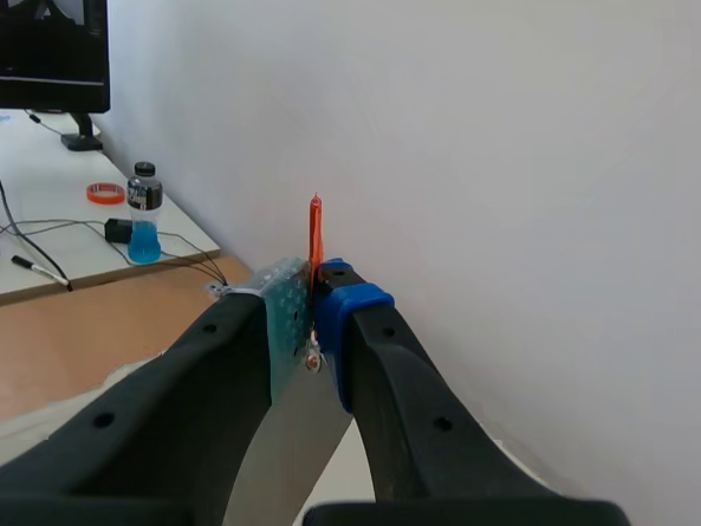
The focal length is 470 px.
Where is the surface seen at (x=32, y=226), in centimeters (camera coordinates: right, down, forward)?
(-72.8, -8.4, 105.9)

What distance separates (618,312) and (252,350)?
58.8 cm

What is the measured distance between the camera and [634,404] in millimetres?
574

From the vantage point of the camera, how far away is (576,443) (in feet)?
2.11

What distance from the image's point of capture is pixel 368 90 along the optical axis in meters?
0.76

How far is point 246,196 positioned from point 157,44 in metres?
0.50

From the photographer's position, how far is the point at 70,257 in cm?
100.1

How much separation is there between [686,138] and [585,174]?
106 mm

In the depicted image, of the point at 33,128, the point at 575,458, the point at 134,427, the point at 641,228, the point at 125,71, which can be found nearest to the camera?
the point at 134,427

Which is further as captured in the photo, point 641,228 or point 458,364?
point 458,364

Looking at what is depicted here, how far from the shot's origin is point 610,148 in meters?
0.53

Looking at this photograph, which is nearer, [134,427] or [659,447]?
[134,427]

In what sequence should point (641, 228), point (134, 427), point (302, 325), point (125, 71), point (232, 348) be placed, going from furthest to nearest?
point (125, 71)
point (641, 228)
point (302, 325)
point (232, 348)
point (134, 427)

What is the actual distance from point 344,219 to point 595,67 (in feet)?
1.55

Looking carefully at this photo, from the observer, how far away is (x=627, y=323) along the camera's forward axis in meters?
0.56

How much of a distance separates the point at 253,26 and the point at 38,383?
2.482 ft

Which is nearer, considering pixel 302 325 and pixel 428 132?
pixel 302 325

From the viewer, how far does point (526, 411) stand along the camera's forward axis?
0.69 metres

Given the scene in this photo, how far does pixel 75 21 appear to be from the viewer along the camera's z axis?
1158mm

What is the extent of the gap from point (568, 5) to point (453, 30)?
15.5 cm

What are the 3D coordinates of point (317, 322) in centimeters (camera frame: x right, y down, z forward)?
(-0.9, 1.6, 12.4)

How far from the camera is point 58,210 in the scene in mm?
1137

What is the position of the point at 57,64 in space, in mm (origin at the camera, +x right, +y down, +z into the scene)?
(-748, -507, 1181)
